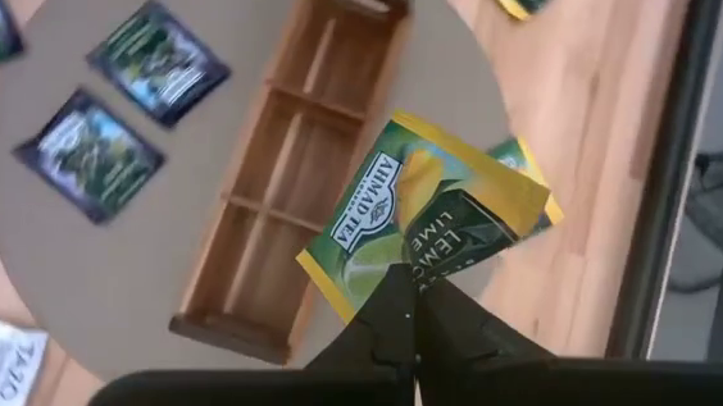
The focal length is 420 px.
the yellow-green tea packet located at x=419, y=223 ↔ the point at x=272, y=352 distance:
6 in
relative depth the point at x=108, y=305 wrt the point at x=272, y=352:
2 in
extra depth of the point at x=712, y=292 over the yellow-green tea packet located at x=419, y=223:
45 in
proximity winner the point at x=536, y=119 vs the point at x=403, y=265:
the point at x=403, y=265
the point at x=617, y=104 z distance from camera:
14 in
